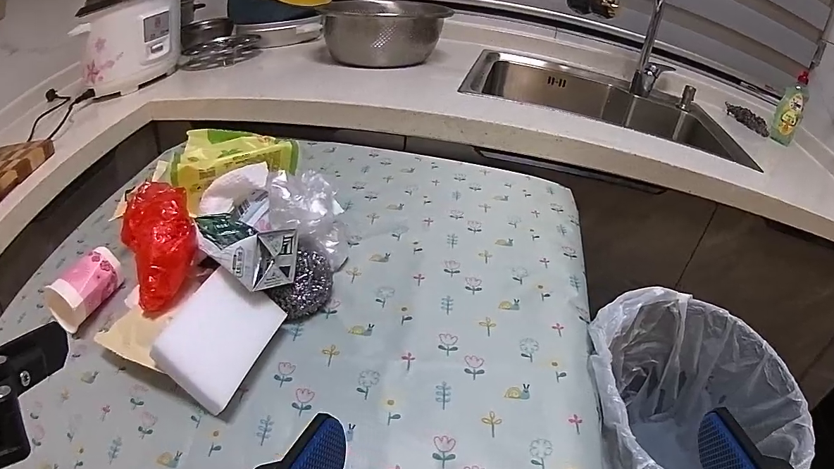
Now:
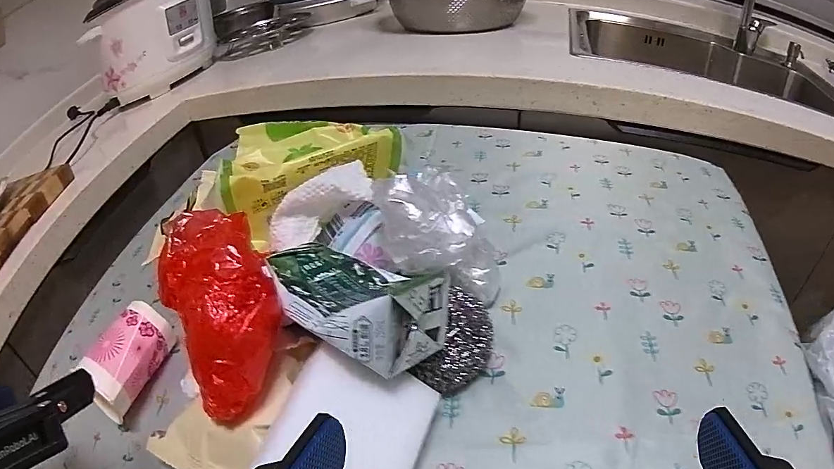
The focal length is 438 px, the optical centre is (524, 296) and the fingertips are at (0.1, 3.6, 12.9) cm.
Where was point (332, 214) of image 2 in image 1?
[243, 199]
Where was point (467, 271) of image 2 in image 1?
[322, 241]
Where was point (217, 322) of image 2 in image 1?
[158, 243]
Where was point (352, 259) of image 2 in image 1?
[249, 226]
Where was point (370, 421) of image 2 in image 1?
[235, 318]
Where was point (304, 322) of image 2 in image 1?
[208, 251]
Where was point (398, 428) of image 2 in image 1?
[252, 327]
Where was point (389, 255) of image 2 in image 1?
[271, 224]
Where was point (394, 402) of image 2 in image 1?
[254, 311]
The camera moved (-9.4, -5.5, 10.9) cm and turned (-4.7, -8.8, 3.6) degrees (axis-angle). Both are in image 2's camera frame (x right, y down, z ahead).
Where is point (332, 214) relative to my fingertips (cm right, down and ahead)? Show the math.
Match in image 1: (243, 199)
Lens distortion: too large to triangulate
Depth ≈ 28.9 cm
Right of the camera ≈ -13.8 cm
Down from the camera ≈ -5.9 cm
Offset = (right, down, depth) − fingertips = (-13.8, -5.9, 28.9) − (0.1, 3.6, 12.9) = (-13.9, -9.5, 16.0) cm
Is that point where the fingertips would close? no
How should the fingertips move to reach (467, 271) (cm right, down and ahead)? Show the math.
Match in image 1: (322, 241)
Lens distortion: too large to triangulate
Depth ≈ 27.6 cm
Right of the camera = (x − centre x) × depth / focal length = (467 − 524) × 27.6 / 438 = -3.6 cm
Down from the camera = (y − centre y) × depth / focal length = (271 − 296) × 27.6 / 438 = -1.6 cm
Offset = (right, down, depth) − fingertips = (-3.6, -1.6, 27.6) − (0.1, 3.6, 12.9) = (-3.7, -5.2, 14.7) cm
Is that point where the fingertips would close? no
